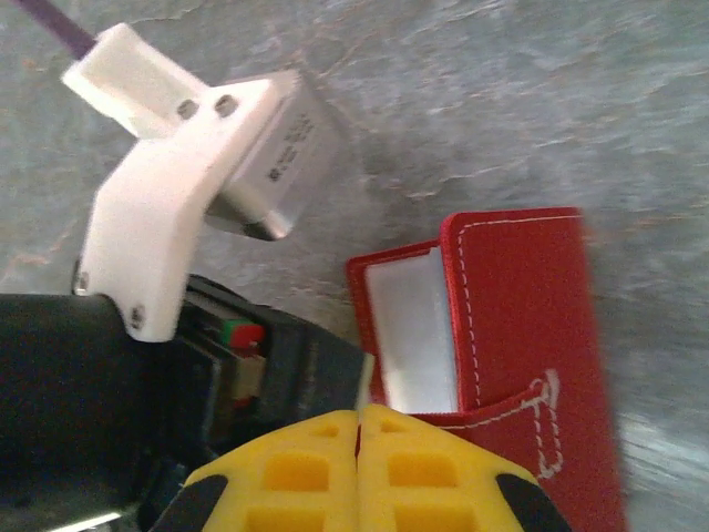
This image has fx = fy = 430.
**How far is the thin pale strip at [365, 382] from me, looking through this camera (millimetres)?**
Its depth is about 149 mm.

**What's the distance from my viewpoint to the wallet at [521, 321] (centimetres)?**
Depth: 12 cm.

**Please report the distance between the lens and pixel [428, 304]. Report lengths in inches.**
6 in, roughly.

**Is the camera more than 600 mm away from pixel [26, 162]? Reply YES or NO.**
NO.

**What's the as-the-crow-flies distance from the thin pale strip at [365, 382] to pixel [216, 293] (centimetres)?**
Around 6 cm.

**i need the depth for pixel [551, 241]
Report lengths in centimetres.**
13 cm from the camera.

